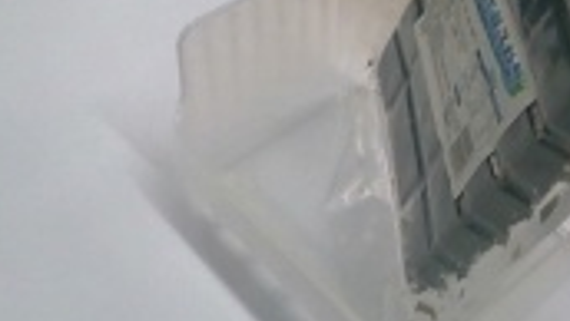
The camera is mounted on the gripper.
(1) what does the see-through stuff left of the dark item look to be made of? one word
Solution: Plastic
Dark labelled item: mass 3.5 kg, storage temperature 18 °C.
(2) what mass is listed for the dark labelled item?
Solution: 3.5 kg
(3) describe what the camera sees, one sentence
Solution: A blurry close-up of a dark grey segmented item with a pale label, next to translucent, clear-looking material on a plain pale background.
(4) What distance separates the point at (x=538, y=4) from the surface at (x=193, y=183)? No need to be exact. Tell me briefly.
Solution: Somewhere around 205 mm.
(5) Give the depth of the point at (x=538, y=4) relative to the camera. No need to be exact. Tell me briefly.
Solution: About 230 mm from the camera.
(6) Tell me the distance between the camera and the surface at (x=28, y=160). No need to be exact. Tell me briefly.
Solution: That's 385 mm.
